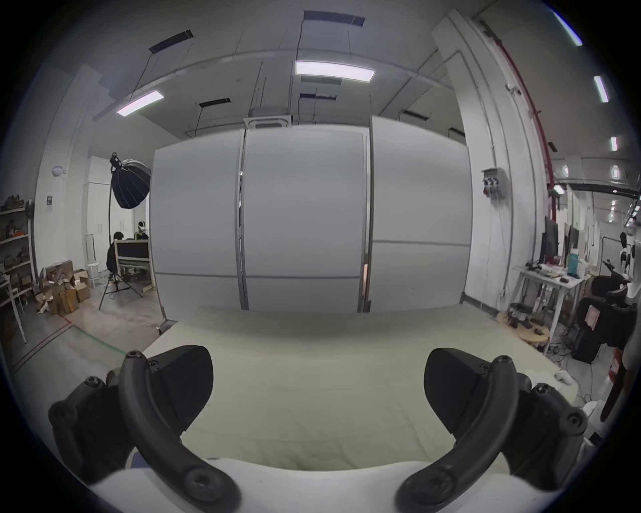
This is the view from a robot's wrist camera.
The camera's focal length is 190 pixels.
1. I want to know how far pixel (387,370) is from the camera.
0.64 meters
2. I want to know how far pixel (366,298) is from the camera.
1.56 meters
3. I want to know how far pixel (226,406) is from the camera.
0.43 meters
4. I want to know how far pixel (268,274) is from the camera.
1.46 meters
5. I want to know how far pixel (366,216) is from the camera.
1.47 meters
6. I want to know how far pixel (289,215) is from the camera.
1.40 meters
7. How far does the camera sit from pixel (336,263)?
1.50 meters
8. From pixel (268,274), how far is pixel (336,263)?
0.55 meters
